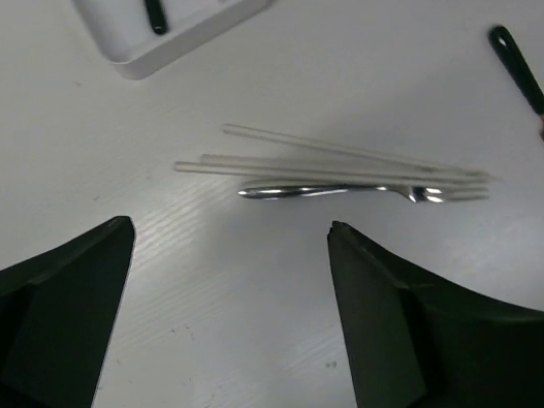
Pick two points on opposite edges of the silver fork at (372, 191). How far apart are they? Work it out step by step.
Real size ≈ 20.1 cm
Edges: (241, 189), (486, 194)
Size in pixels = sqrt((486 - 241)^2 + (194 - 189)^2) = 245 px
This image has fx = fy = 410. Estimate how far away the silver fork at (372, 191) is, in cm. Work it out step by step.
Distance = focal length * real size / size in pixels = 410 * 20.1 / 245 = 33.6 cm
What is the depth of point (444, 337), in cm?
6.3
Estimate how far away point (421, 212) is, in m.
0.33
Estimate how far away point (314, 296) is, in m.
0.33
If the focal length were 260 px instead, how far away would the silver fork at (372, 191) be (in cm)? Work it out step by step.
Distance = focal length * real size / size in pixels = 260 * 20.1 / 245 = 21.3 cm
